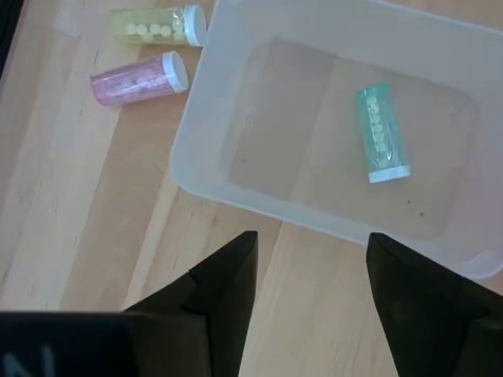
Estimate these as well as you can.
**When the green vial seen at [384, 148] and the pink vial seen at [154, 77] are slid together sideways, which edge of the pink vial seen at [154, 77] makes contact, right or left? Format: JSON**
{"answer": "right"}

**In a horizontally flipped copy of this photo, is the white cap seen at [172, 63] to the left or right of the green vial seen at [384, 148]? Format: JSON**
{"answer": "right"}

